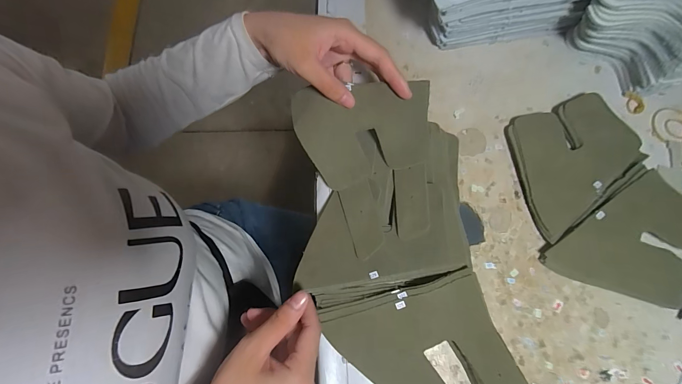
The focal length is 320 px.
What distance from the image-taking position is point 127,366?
17.5 centimetres

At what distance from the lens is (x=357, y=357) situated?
0.884ft

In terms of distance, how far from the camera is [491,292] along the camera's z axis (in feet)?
0.962

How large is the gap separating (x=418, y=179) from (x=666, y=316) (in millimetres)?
254

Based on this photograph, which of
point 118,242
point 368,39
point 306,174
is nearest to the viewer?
point 118,242

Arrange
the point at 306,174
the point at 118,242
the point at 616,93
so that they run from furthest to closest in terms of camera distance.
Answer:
the point at 306,174 > the point at 616,93 > the point at 118,242

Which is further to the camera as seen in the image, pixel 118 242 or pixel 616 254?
pixel 616 254

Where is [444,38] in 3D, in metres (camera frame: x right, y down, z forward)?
(0.112, -0.166, 0.342)

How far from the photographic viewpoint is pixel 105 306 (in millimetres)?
170

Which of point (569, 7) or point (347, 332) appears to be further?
point (569, 7)

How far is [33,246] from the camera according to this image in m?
0.149

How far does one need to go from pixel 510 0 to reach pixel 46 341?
409 millimetres

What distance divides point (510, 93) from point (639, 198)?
159mm

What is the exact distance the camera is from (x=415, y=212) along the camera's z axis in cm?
28.9

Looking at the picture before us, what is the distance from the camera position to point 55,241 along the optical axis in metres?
0.157

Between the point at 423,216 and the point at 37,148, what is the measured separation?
0.267 m

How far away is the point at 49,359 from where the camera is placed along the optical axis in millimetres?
147

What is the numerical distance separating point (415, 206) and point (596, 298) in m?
0.187

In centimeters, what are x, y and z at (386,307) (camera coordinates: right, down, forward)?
(4.0, 10.1, 27.7)

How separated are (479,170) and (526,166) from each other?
1.70 inches

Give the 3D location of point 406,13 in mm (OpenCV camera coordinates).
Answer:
(78, -212, 377)

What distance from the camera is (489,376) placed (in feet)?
0.855
